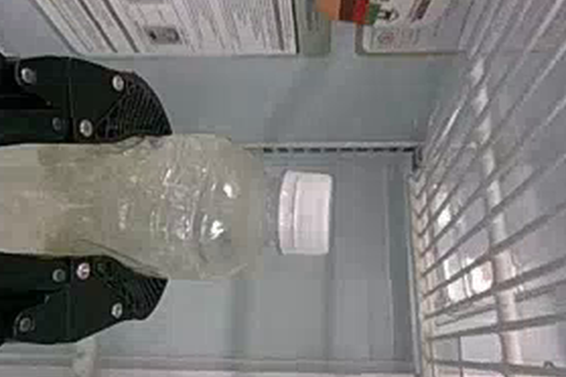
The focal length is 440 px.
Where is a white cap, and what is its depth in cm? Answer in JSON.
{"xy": [305, 187], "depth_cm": 15.6}
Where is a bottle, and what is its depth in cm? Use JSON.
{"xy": [169, 203], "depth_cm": 14.3}
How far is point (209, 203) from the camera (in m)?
0.145
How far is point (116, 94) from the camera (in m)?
0.151
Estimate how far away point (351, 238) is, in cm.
40.4
